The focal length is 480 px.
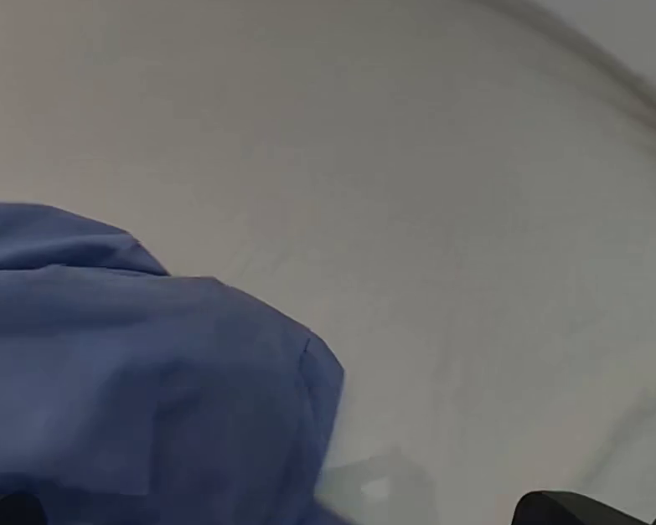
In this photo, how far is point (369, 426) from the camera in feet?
0.680

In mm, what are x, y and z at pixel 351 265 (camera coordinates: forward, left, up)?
(259, -13, -1)

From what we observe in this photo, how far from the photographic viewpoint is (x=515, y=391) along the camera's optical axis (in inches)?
9.80

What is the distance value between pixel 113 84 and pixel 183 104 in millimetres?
51

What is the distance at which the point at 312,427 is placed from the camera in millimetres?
174

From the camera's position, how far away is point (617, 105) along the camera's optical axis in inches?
25.56

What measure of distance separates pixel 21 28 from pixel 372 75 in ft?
0.959

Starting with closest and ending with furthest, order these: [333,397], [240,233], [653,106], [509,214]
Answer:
[333,397] < [240,233] < [509,214] < [653,106]

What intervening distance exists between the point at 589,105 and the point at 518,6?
31.4 centimetres

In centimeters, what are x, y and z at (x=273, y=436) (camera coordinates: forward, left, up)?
(15.9, 1.8, -6.1)

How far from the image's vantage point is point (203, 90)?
306 millimetres

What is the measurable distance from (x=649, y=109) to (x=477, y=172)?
0.663 m

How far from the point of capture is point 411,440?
0.210m

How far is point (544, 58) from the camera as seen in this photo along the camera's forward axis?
2.053ft

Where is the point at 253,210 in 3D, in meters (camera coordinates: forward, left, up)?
(0.257, 0.041, 0.029)

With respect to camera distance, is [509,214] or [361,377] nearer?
[361,377]

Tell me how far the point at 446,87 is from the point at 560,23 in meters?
0.630

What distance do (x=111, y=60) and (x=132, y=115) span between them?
0.216ft

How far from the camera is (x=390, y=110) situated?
0.369 metres

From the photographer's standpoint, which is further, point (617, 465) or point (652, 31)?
point (652, 31)

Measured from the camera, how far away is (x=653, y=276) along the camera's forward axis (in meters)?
0.386

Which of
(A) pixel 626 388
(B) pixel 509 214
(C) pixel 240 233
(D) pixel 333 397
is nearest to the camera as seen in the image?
(D) pixel 333 397

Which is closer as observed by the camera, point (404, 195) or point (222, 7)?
point (404, 195)
